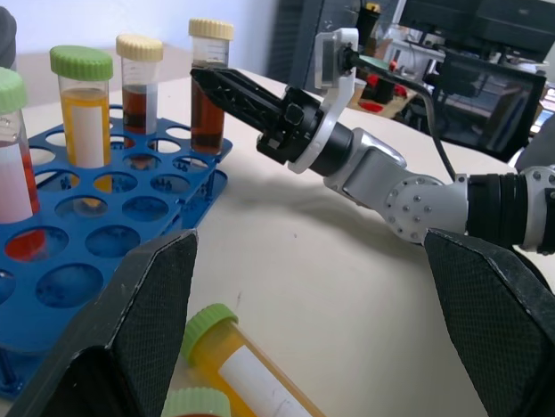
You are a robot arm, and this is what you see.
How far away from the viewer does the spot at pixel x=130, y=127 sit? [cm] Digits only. 30.2
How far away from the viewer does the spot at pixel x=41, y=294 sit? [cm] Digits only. 16.6
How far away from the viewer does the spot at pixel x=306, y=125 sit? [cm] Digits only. 28.2
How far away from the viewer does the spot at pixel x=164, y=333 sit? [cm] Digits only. 7.6
